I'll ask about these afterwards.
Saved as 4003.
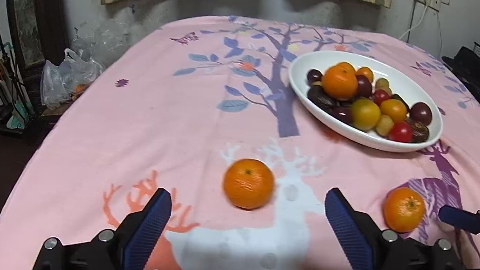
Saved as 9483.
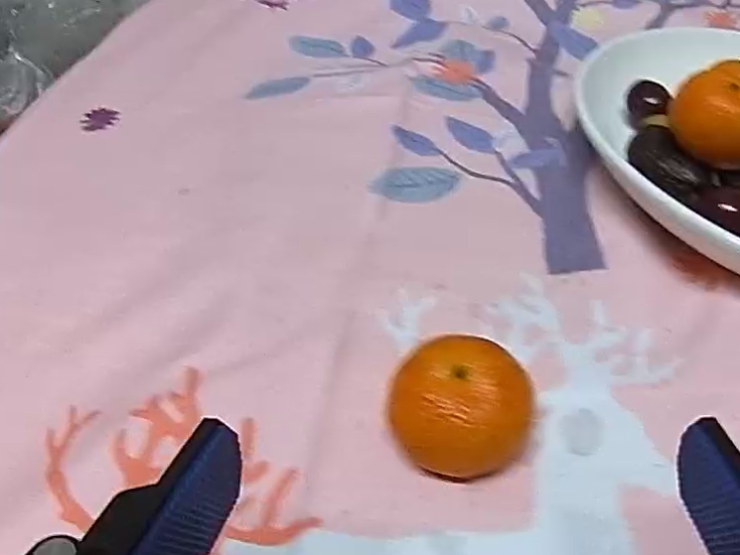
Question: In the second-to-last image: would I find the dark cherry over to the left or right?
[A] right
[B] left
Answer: [A]

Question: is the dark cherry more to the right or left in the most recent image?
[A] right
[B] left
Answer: [A]

